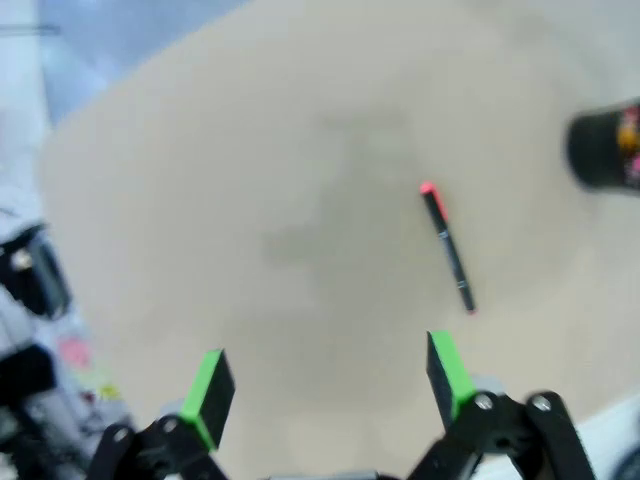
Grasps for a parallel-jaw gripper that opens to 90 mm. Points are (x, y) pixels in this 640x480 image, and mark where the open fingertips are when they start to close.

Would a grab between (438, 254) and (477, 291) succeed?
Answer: No

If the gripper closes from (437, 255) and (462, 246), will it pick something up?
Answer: Yes

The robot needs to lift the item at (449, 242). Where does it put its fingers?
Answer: [[434, 257], [464, 244]]

